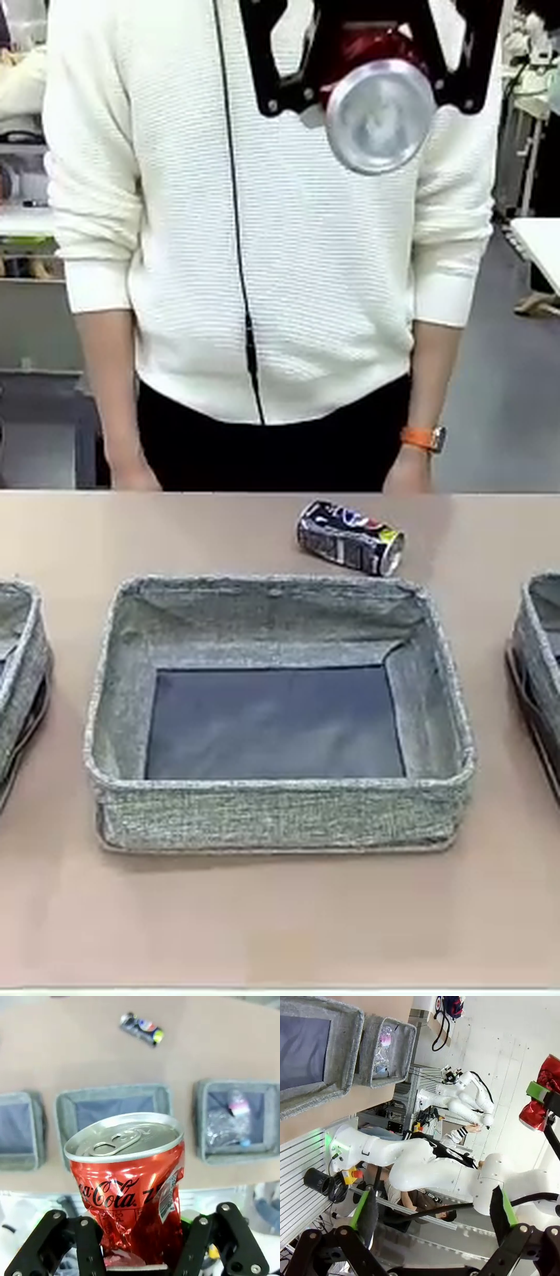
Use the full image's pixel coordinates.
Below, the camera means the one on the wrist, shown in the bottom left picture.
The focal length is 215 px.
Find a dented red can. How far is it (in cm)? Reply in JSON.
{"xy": [126, 1176], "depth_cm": 9.7}
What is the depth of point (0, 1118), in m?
0.590
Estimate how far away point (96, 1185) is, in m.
0.101
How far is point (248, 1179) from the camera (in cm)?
63.2
